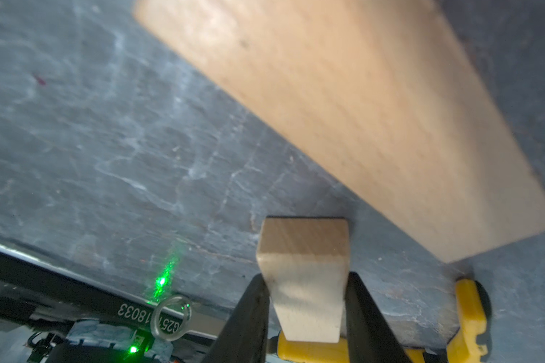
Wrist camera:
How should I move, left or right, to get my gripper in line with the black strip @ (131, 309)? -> Left.
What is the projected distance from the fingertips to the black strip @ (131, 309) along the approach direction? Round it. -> Around 2 cm.
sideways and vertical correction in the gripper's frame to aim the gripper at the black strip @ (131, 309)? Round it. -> Left: 10 cm, then down: 4 cm.
